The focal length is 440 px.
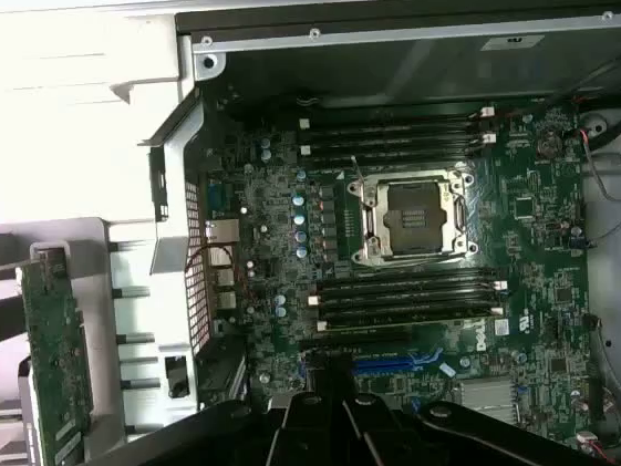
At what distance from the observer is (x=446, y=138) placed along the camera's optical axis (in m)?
0.35

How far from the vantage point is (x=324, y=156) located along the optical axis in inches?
13.67

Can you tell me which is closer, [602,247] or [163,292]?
[163,292]

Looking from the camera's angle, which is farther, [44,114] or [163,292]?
[44,114]

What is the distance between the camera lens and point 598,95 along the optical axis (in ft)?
1.19

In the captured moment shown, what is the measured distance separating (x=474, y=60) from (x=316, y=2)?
11.8cm

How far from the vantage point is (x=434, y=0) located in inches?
7.92

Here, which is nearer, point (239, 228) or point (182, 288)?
point (182, 288)

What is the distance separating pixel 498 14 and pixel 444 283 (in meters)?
0.21

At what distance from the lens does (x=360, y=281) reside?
350 millimetres

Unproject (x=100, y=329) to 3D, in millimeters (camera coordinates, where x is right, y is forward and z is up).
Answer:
(-178, 362, -81)

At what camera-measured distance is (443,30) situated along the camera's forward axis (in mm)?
203

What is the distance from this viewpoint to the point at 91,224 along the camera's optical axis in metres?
0.36

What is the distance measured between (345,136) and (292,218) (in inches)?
3.04

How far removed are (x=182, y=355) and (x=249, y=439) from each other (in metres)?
0.11

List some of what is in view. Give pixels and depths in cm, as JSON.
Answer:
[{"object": "gpu", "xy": [58, 359], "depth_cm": 30.6}, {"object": "motherboard", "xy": [283, 247], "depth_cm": 35.0}]

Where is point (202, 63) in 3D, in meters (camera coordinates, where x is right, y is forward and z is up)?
(-0.050, 0.202, 0.078)

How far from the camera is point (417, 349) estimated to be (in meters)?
0.35
